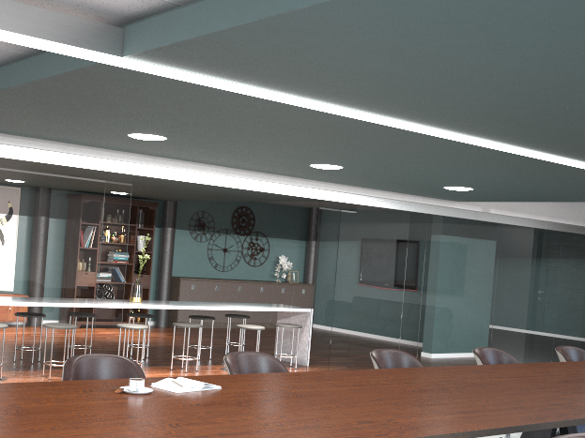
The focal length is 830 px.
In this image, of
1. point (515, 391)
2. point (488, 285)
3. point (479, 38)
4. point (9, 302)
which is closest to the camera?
point (479, 38)

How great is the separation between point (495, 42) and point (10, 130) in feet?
12.6

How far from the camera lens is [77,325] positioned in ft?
20.4

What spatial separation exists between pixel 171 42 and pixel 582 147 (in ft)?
8.59

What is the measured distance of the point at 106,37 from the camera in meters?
3.03

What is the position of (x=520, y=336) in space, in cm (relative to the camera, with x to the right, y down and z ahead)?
(269, 139, 1003)

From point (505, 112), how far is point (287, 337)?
7.03 meters

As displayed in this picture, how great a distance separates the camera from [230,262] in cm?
1449

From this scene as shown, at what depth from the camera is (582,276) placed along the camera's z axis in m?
10.9

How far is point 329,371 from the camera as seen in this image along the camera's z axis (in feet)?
15.4

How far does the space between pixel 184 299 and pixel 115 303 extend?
6.97 m

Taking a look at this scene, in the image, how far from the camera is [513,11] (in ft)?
7.41

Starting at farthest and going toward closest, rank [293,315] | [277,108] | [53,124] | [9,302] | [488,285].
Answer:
[293,315] → [488,285] → [9,302] → [53,124] → [277,108]

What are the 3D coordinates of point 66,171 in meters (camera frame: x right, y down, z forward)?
(-1.69, -0.36, 6.14)

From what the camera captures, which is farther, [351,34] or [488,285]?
[488,285]

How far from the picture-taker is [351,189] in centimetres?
799

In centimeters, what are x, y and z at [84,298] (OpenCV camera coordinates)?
(-159, 61, 625)

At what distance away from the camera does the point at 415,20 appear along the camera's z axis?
2.38 metres

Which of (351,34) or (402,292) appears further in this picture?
(402,292)

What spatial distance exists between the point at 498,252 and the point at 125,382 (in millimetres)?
6712

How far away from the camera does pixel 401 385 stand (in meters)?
4.39

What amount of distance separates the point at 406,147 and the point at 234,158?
1.63 metres
